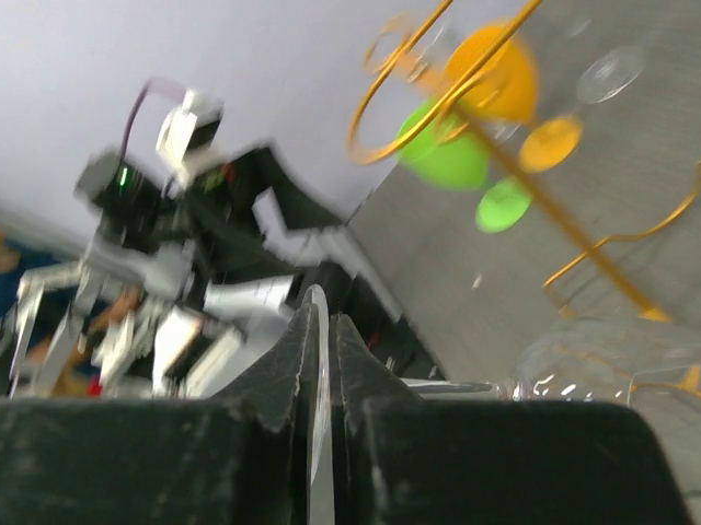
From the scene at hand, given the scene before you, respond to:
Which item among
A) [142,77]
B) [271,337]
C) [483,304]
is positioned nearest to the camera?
[483,304]

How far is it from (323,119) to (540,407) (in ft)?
2.753

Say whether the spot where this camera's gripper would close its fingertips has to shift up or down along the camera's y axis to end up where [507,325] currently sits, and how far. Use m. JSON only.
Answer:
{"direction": "down", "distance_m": 0.052}

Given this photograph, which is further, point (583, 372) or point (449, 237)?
point (449, 237)

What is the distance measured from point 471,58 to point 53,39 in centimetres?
57.6

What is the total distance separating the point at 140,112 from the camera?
73.3 cm

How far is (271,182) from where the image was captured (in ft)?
1.629

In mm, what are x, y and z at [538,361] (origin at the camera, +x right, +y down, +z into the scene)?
(188, 99, 479)

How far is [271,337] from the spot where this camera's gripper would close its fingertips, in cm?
75.5

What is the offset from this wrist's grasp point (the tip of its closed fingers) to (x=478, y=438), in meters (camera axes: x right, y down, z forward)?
(0.017, -0.005, -0.117)

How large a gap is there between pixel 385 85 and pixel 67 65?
1.642 ft

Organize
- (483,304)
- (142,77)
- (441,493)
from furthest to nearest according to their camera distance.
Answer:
(142,77), (483,304), (441,493)

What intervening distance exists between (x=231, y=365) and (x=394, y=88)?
614 millimetres

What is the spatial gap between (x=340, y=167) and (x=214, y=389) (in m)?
0.511

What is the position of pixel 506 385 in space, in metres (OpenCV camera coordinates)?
(0.160, 0.127, 0.491)

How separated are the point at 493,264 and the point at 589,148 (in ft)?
0.564

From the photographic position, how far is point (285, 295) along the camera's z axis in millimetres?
612

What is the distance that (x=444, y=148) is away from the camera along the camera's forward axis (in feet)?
1.623

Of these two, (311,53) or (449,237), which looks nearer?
(449,237)

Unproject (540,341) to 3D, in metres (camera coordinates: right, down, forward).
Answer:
(0.194, 0.081, 0.488)

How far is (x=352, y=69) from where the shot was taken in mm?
800

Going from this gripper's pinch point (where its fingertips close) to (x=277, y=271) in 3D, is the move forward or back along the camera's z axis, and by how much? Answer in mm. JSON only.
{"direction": "forward", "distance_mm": 264}

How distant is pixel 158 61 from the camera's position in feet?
2.310

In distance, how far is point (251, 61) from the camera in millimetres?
743

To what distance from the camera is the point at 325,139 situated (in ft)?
2.788

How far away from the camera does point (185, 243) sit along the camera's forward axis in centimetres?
48.5
